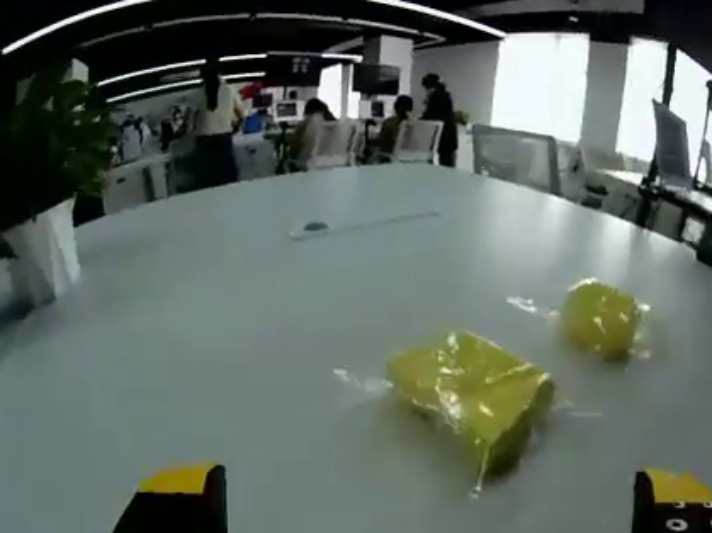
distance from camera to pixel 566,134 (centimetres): 293
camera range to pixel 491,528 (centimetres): 13
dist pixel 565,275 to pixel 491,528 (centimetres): 32
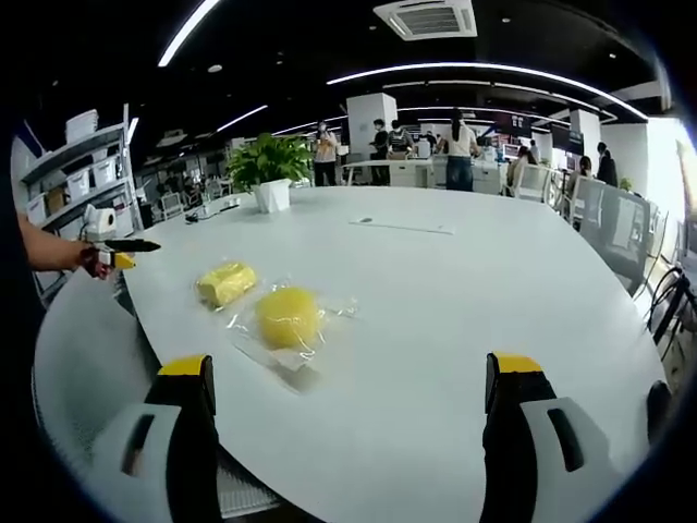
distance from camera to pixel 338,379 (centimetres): 20
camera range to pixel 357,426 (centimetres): 15
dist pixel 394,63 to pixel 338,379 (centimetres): 421
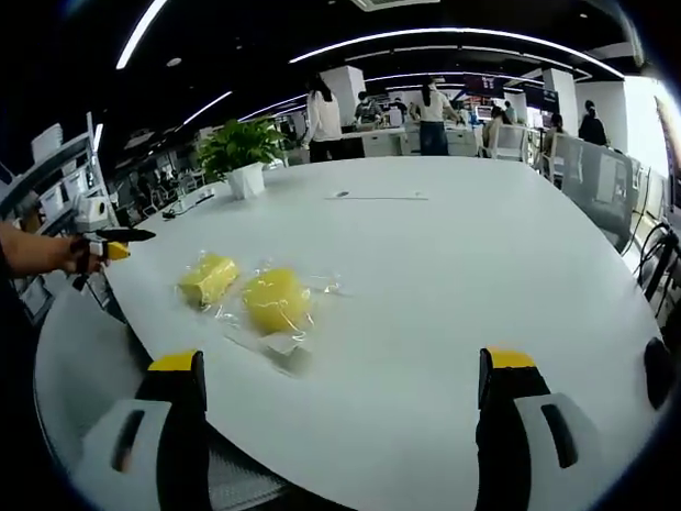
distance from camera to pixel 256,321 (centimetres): 26
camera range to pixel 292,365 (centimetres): 21
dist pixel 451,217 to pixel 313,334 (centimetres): 36
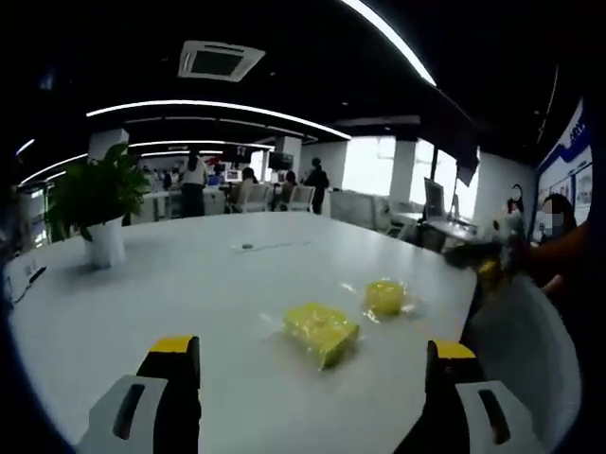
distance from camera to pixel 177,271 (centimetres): 35
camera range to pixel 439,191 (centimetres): 90
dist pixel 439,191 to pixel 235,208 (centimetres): 256
